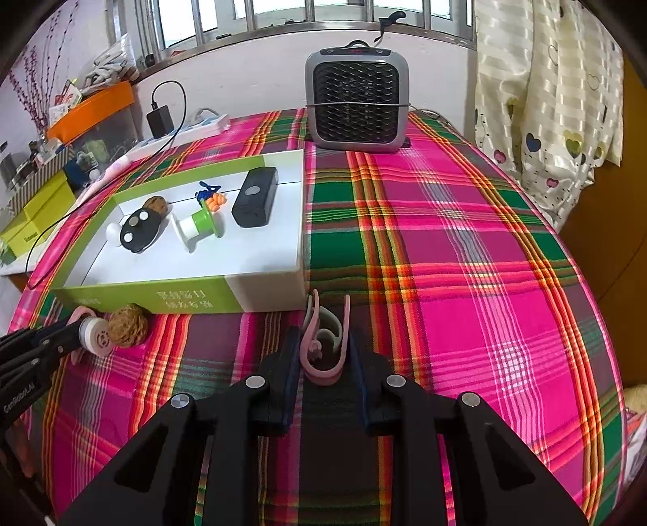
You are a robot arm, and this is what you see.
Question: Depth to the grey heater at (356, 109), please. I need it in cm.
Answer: 22.9

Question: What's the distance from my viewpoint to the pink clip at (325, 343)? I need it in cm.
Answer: 12.5

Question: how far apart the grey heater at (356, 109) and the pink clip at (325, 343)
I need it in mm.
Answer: 241

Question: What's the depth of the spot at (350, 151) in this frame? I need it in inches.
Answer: 10.7

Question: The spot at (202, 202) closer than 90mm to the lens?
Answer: nope

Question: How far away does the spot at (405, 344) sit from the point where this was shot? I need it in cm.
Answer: 12.5

